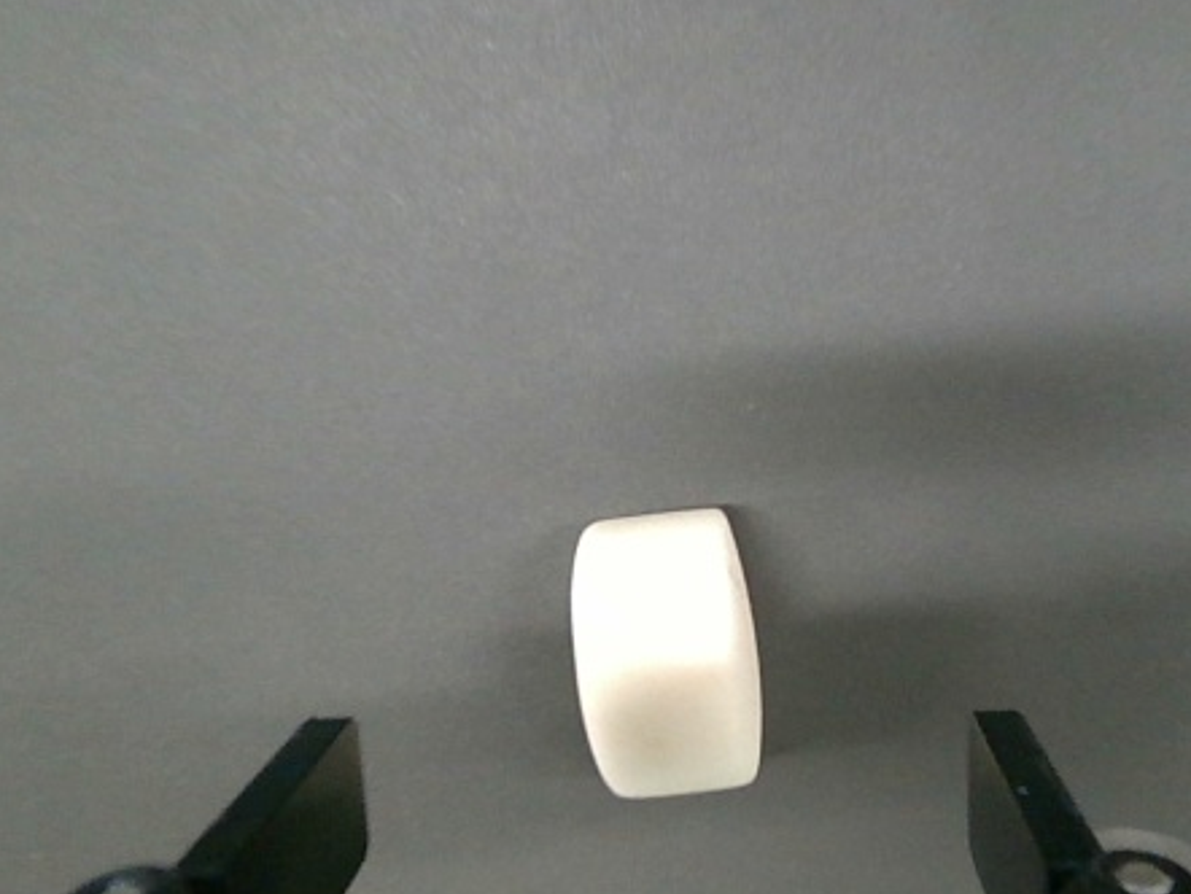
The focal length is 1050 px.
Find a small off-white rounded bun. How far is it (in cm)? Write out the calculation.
Location: (669, 650)
Edge pixels: (648, 516), (683, 794)
Span in the image = √((683 - 648)² + (794 - 516)²) = 280 px
Physical span ≈ 5.9 cm
Distance = focal length · physical span / span in the image = 1050 · 5.9 / 280 = 22.1 cm
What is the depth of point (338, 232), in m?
0.235
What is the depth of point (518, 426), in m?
0.241
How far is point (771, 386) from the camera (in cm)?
23.8
